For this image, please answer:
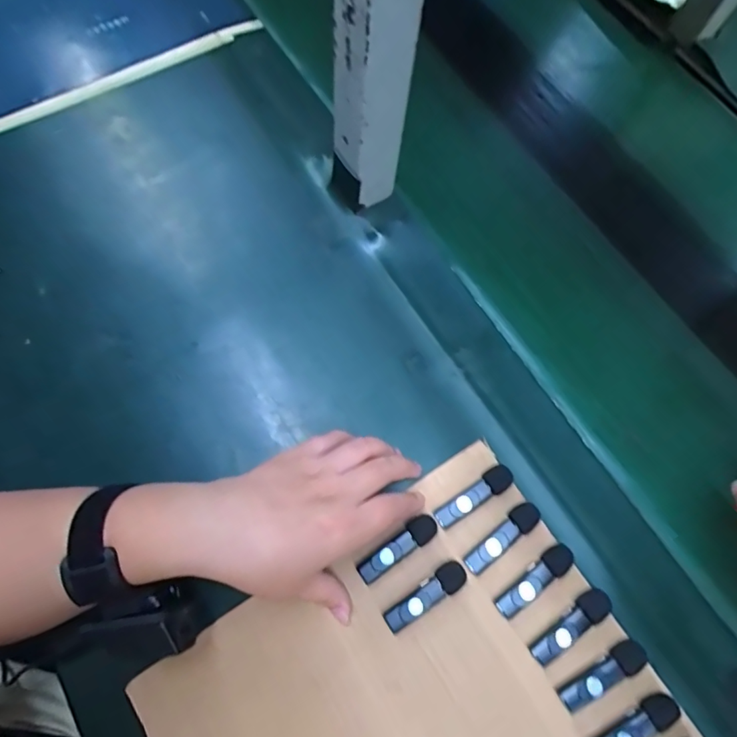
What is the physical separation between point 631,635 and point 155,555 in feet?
1.04

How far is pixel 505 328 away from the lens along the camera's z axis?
42.7 centimetres

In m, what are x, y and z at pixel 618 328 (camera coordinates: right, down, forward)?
(0.225, -0.036, 0.431)

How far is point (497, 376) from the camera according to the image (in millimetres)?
404

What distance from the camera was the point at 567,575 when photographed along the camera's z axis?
336mm

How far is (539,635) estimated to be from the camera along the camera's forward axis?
0.33m

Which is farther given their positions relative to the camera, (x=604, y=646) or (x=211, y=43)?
(x=211, y=43)

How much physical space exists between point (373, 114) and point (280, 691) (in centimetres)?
40.5

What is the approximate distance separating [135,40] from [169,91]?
0.13 metres

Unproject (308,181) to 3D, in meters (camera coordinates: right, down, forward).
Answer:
(-0.057, -0.178, 0.455)

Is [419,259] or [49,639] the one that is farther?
[419,259]

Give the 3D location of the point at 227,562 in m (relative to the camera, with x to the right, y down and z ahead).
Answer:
(-0.081, 0.112, 0.276)

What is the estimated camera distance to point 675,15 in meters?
0.53

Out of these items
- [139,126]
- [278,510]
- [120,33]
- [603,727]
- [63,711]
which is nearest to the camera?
[278,510]

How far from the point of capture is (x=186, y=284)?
44.0 cm

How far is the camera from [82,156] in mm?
470

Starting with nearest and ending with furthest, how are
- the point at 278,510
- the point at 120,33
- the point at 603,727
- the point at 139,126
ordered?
the point at 278,510 < the point at 603,727 < the point at 139,126 < the point at 120,33

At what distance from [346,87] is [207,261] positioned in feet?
0.66

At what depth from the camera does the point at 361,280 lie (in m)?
0.42

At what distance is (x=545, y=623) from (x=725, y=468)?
203 millimetres

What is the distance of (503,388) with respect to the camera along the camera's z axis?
1.312 ft

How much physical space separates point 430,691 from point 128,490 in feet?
0.79
